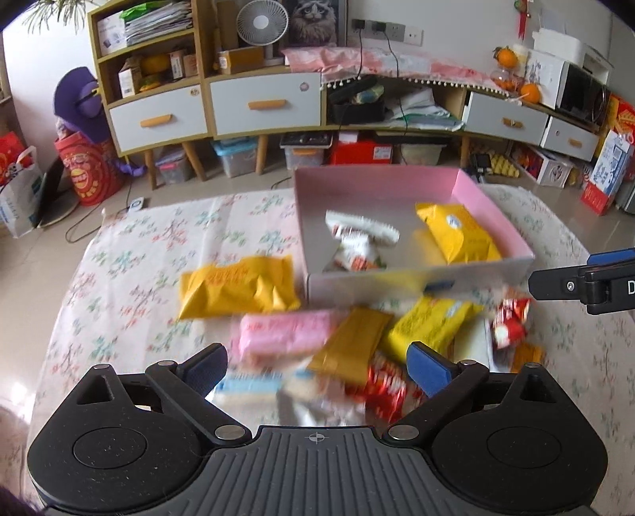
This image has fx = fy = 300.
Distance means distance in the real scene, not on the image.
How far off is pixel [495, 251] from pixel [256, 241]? 27.4 cm.
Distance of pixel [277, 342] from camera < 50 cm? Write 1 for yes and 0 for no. 1
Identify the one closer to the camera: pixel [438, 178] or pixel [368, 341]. Pixel [368, 341].
